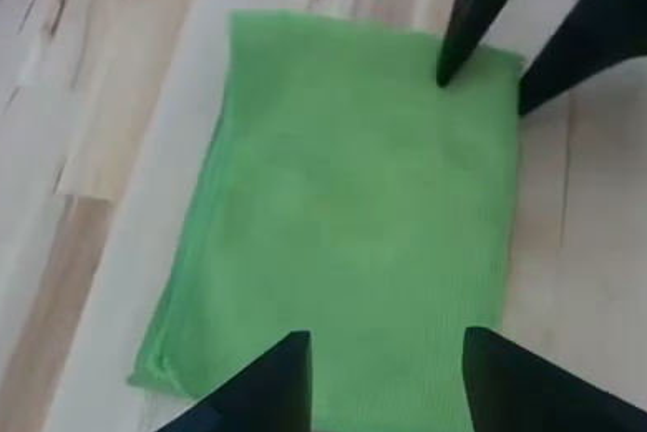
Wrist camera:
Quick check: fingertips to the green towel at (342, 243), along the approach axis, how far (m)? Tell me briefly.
Around 0.141 metres to go.
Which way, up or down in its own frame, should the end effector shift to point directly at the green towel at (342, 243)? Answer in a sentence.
Move down.
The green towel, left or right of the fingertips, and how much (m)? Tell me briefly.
Should be 0.007 metres to the left.
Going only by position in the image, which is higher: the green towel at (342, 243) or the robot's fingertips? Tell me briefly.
In the image, the green towel at (342, 243) appears higher than the robot's fingertips.
